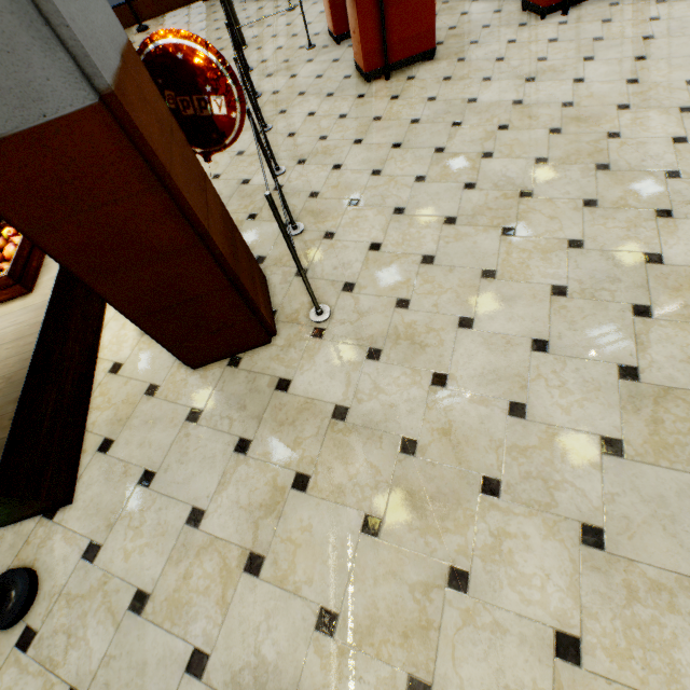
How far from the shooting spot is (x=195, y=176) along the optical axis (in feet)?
5.94

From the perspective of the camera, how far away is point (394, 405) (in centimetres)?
203

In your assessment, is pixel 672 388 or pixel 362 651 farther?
pixel 672 388

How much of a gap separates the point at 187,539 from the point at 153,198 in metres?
1.73

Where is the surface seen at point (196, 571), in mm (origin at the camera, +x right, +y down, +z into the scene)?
(-766, 1172, 1782)

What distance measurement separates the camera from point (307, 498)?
186 centimetres

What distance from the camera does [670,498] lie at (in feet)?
5.08

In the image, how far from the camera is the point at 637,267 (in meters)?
2.18

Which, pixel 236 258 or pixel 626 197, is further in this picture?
pixel 626 197

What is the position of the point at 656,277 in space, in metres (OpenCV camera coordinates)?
(1.91, -0.41, 2.12)

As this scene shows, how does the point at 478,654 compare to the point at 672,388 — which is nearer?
the point at 478,654

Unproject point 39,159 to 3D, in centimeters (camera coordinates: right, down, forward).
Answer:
(-110, -67, 125)

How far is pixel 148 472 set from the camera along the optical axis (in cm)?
213

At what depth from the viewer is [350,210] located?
10.00 feet

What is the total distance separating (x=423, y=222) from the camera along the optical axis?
2.79 meters

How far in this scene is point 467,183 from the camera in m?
2.92

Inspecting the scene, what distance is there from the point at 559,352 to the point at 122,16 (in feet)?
38.8

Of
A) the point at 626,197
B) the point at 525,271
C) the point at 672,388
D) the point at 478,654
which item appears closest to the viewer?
the point at 478,654

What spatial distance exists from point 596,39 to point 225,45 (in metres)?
5.76

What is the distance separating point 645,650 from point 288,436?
1780mm

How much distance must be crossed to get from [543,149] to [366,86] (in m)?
2.43

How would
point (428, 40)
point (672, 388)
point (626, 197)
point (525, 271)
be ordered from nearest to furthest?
point (672, 388) < point (525, 271) < point (626, 197) < point (428, 40)

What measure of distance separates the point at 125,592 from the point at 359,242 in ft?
8.79
